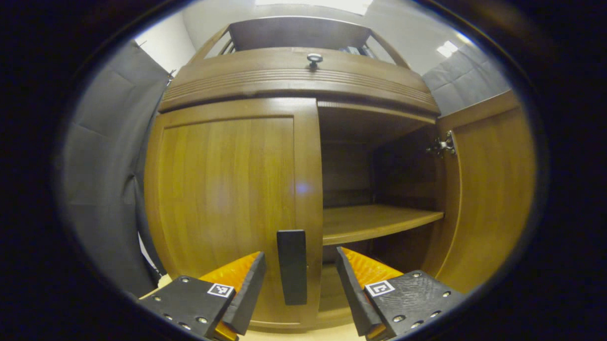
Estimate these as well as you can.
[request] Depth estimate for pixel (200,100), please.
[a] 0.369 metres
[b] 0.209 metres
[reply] [b] 0.209 metres
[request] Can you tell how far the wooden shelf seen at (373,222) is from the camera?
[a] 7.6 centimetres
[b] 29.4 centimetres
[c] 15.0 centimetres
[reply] [b] 29.4 centimetres
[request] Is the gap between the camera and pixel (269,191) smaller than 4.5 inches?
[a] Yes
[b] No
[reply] [b] No
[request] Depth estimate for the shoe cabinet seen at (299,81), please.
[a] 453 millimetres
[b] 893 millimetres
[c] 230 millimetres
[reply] [c] 230 millimetres
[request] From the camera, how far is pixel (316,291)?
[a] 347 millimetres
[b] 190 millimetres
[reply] [b] 190 millimetres
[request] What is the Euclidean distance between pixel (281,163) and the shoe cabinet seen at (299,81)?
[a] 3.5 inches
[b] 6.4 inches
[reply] [b] 6.4 inches
